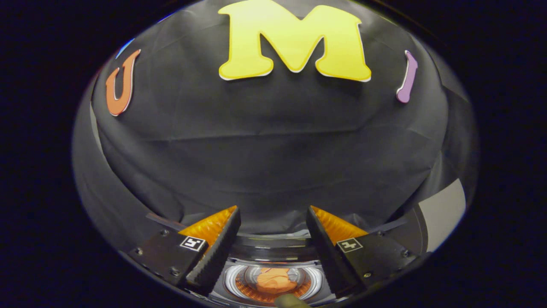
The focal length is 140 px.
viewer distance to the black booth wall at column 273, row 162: 39.4cm.
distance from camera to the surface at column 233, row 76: 23.4cm.
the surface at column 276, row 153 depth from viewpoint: 37.5cm.
